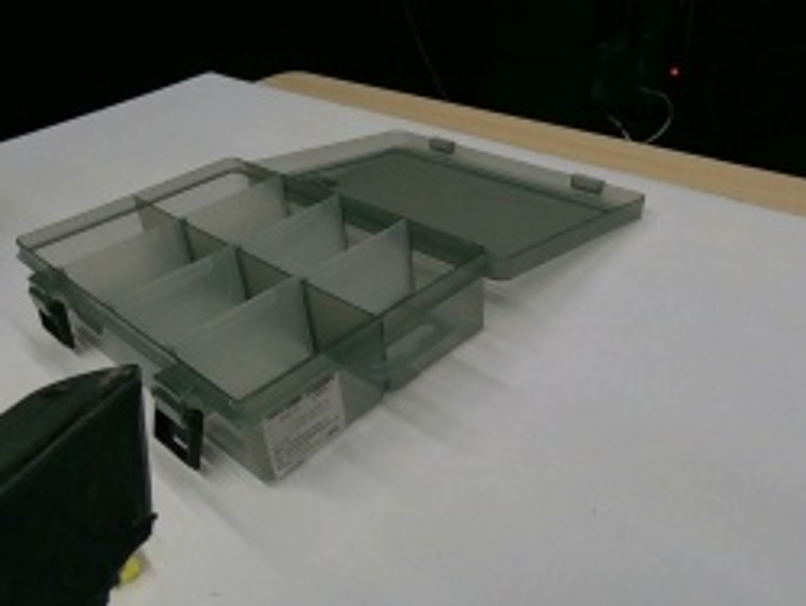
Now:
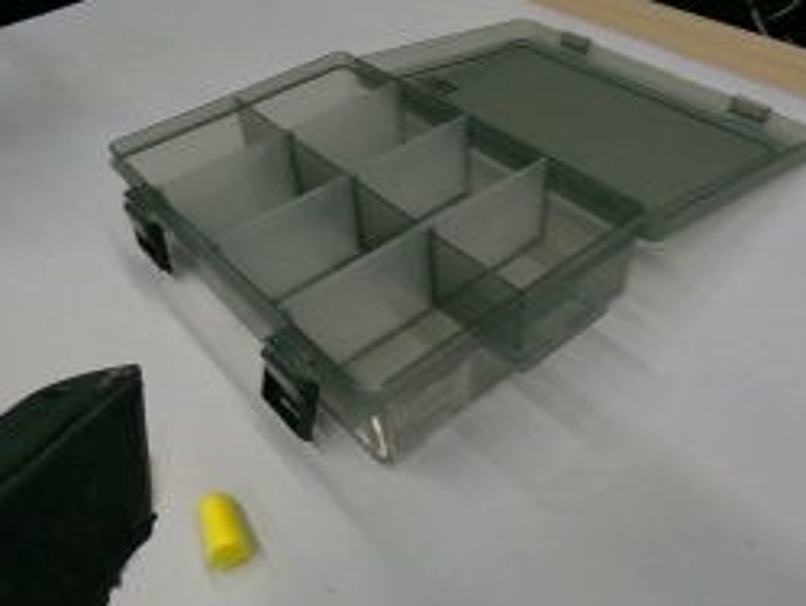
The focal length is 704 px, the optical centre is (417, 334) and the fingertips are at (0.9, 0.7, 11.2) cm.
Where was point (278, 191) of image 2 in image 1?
[172, 267]
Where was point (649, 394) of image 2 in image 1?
[507, 406]
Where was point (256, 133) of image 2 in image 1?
[152, 222]
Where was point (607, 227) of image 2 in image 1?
[454, 267]
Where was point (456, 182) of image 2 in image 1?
[335, 253]
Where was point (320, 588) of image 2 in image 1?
[206, 592]
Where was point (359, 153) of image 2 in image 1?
[244, 230]
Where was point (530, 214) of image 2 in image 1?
[399, 272]
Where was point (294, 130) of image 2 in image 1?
[187, 217]
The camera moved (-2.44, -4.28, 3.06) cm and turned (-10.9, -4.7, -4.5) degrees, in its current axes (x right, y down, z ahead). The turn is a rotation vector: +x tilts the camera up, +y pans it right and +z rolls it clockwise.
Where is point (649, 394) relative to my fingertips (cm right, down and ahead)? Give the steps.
Match in image 1: (507, 406)
Lens distortion: small
Corrected for the turn = (507, 406) rotated by (10.9, 4.7, 4.5) degrees = (566, 281)
Disparity in y = 281 - 394 = -113 px
Pixels from centre = 281 - 334 = -53 px
Depth = (focal length * move down - pixels from centre * move ahead) / disparity = (704 * (-4.28) - (-53) * 3.06) / (-113) = (-3013.12 - (-162.18)) / (-113) = -2850.94 / (-113) = 25.2 cm
Right of the camera = (x - centre x) * depth / focal length = (649 - 417) * 25.2 / 704 = 8.3 cm
Down from the camera = (y - centre y) * depth / focal length = (394 - 334) * 25.2 / 704 = 2.1 cm
Offset = (right, down, depth) - fingertips = (8.3, 2.1, 25.2) - (0.9, 0.7, 11.2) = (7.4, 1.4, 14.0) cm
Between the fingers? no
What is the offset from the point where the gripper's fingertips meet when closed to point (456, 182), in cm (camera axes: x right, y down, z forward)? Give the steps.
Match in image 1: (335, 253)
Lens distortion: small
Corrected for the turn = (335, 253) rotated by (10.9, 4.7, 4.5) degrees = (403, 109)
Disparity in y = 109 - 182 = -73 px
Pixels from centre = 109 - 334 = -225 px
Depth = (focal length * move down - pixels from centre * move ahead) / disparity = (704 * (-4.28) - (-225) * 3.06) / (-73) = (-3013.12 - (-688.5)) / (-73) = -2324.62 / (-73) = 31.8 cm
Right of the camera = (x - centre x) * depth / focal length = (456 - 417) * 31.8 / 704 = 1.8 cm
Down from the camera = (y - centre y) * depth / focal length = (182 - 334) * 31.8 / 704 = -6.9 cm
Offset = (right, down, depth) - fingertips = (1.8, -6.9, 31.8) - (0.9, 0.7, 11.2) = (0.9, -7.6, 20.6) cm
Between the fingers? no
